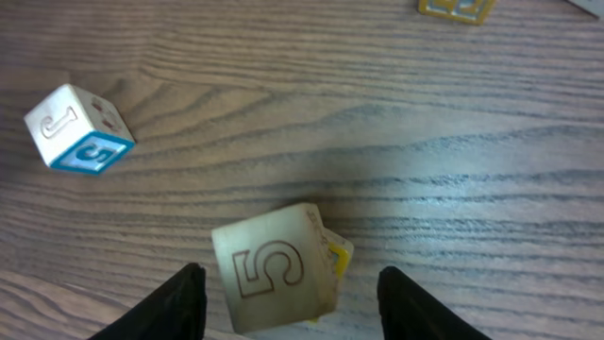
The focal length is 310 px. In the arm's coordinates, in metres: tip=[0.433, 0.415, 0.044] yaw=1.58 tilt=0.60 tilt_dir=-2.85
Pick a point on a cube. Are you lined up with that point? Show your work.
Cube: at (78, 130)
Where the gripper would land, going straight down: (298, 281)
Gap right in the picture ≈ -0.109 m
Gap up in the picture ≈ 0.058 m
Picture right, in the arm's axes = (cos(yaw), sin(yaw)) = (cos(1.58), sin(1.58)) = (-0.009, 1.000)
Picture up, in the arm's axes = (-sin(yaw), cos(yaw)) = (-1.000, -0.009)
Move = gap right × picture right + gap up × picture up = -0.109 × (-0.009, 1.000) + 0.058 × (-1.000, -0.009) = (-0.057, -0.110) m
Target = tip + move = (0.433, 0.415) + (-0.057, -0.110) = (0.376, 0.305) m
Distance to move = √((-0.057)² + (-0.110)²) = 0.124 m
Lined up (within 0.02 m)? 0.124 ≥ 0.02, so no
